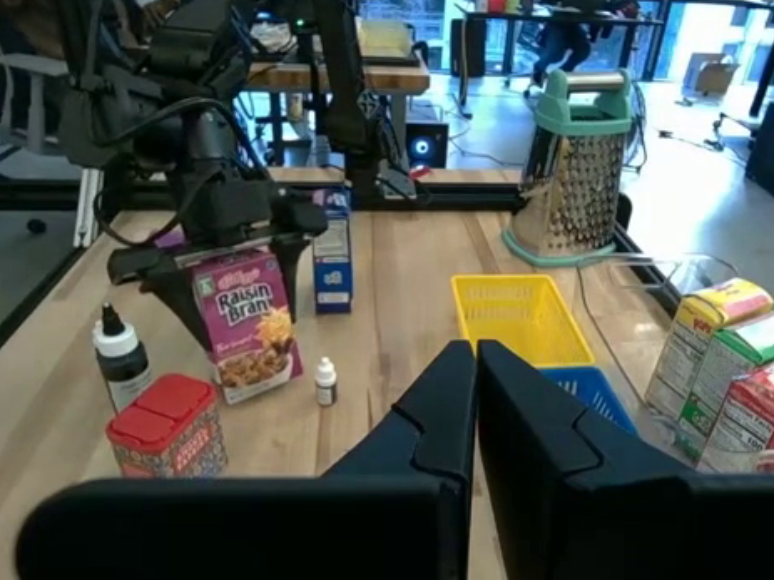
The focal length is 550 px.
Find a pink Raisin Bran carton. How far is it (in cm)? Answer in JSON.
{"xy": [238, 279], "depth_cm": 45.2}
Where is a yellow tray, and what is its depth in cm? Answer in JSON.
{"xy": [512, 306], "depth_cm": 60.4}
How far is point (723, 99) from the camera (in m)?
4.583
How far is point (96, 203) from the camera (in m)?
0.714
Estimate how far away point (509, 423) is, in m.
0.077
